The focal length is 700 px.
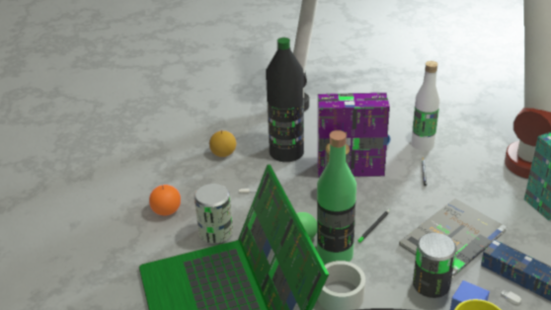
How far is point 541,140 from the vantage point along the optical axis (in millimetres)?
1454

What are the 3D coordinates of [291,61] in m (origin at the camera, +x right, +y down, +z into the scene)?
(0.037, -0.211, 1.568)

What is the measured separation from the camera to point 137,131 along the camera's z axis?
183.5 cm

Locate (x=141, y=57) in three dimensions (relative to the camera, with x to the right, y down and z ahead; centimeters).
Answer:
(-41.2, -30.0, 215.9)

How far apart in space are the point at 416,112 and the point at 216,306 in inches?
27.28

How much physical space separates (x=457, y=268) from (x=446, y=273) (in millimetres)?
97

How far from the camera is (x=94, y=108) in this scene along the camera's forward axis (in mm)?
1935

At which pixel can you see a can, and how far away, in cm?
[213, 213], 143.3 cm

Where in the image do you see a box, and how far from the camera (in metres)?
(358, 127), 1.567 metres

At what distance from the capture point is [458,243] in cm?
144.7

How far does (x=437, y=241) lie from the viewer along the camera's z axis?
1312 mm

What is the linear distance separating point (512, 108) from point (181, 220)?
37.45 inches

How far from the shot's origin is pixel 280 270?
4.222 ft

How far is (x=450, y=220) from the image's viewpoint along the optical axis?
150.3 cm

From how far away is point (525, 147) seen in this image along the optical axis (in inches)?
63.32

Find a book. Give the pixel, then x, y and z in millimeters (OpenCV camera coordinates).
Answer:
(460, 228), at (397, 158, 1482)
